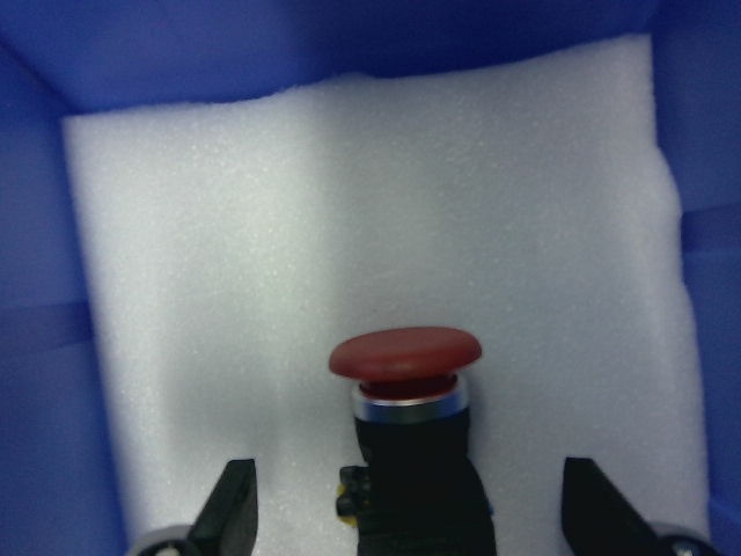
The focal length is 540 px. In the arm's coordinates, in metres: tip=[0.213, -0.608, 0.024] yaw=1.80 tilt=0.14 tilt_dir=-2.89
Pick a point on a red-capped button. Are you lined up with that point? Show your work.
Red-capped button: pixel (425, 352)
Spot straight below the gripper: (415, 472)
Error right in the image ≈ 0.001 m
Error up in the image ≈ 0.040 m
Image right, in the arm's axes = (cos(yaw), sin(yaw)) = (cos(1.80), sin(1.80)) = (-0.227, 0.974)
Image up, in the arm's axes = (-sin(yaw), cos(yaw)) = (-0.974, -0.227)
Move = error right × image right + error up × image up = 0.001 × (-0.227, 0.974) + 0.040 × (-0.974, -0.227) = (-0.039, -0.008) m
New position = tip + move = (0.213, -0.608) + (-0.039, -0.008) = (0.174, -0.616) m
Distance to move = √((-0.039)² + (-0.008)²) = 0.040 m
Lined up (within 0.02 m)? 0.040 ≥ 0.02, so no
